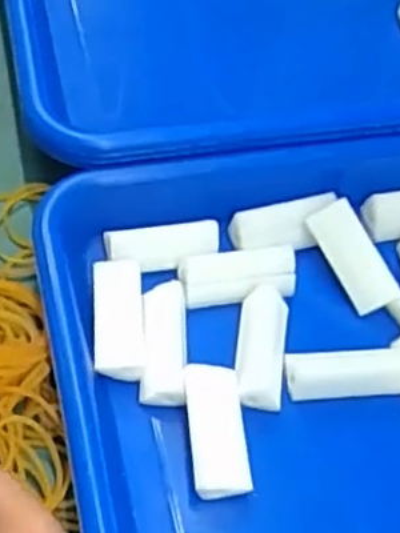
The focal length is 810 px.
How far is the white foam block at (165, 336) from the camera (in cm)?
30.4
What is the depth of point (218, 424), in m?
0.280
